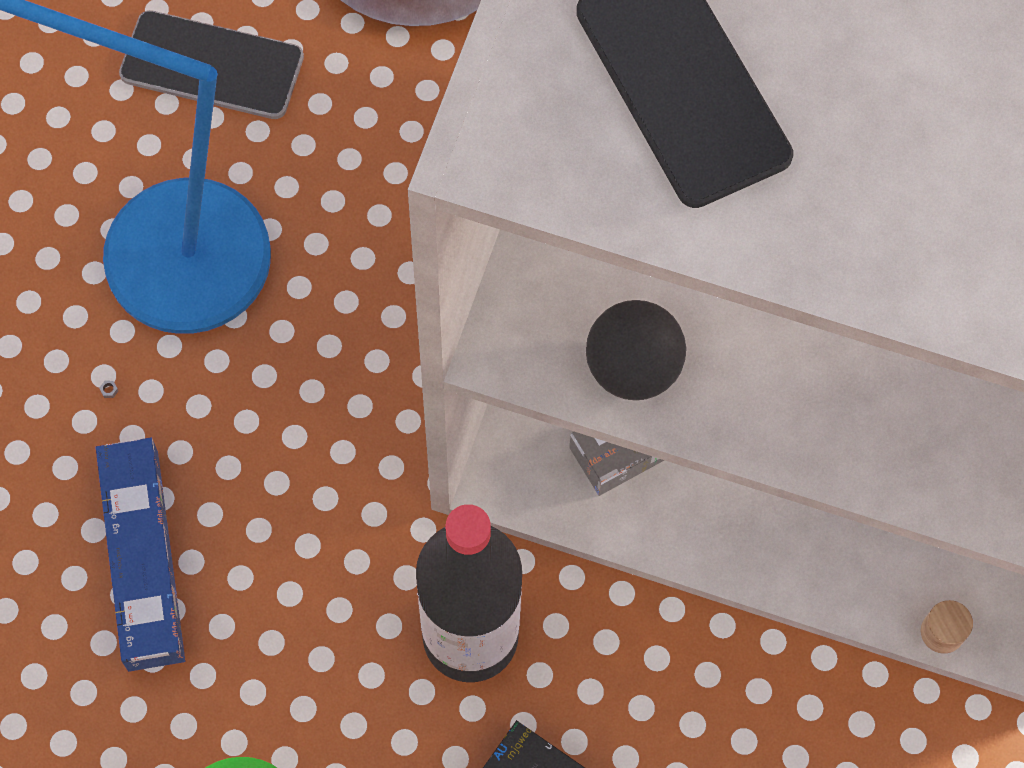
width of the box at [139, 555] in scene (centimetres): 5
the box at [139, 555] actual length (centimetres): 18
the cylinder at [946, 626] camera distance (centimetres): 171
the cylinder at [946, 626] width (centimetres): 4
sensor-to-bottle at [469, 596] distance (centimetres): 154
